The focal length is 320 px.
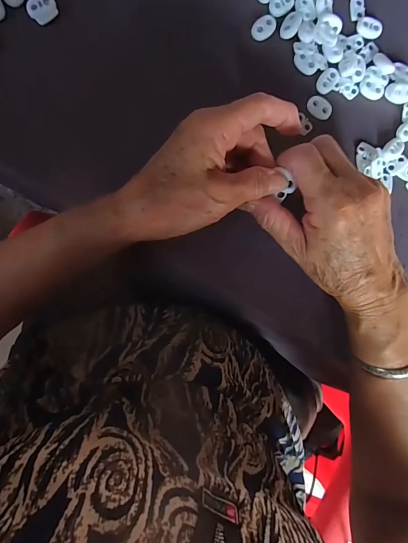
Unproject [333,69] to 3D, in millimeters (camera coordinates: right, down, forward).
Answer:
(111, -174, 278)

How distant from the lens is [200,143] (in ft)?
0.633

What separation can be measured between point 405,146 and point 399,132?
0.013m

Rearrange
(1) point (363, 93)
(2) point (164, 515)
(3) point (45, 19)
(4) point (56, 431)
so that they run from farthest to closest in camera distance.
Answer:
(1) point (363, 93) → (3) point (45, 19) → (4) point (56, 431) → (2) point (164, 515)

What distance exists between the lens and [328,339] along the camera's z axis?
11.87 inches

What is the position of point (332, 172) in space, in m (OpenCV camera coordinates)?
(0.085, -0.066, 0.216)

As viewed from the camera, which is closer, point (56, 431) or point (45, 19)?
point (56, 431)

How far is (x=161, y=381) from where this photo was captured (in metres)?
0.261

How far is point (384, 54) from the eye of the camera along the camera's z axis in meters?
0.283

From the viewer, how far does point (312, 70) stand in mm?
278

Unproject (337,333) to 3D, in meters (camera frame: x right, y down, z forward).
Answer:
(0.120, 0.056, 0.295)

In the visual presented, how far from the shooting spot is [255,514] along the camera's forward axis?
0.203 metres

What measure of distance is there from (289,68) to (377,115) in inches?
3.58

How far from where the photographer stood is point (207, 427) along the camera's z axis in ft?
0.791

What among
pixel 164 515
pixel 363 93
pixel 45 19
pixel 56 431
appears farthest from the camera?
pixel 363 93

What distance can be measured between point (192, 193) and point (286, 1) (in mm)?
209

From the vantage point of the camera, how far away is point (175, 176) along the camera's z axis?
0.639 feet

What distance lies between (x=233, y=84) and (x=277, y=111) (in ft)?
0.293

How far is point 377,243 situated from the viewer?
22.7cm

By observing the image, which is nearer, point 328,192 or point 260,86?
point 328,192

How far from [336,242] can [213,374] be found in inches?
5.82

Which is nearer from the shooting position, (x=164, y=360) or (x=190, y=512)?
(x=190, y=512)
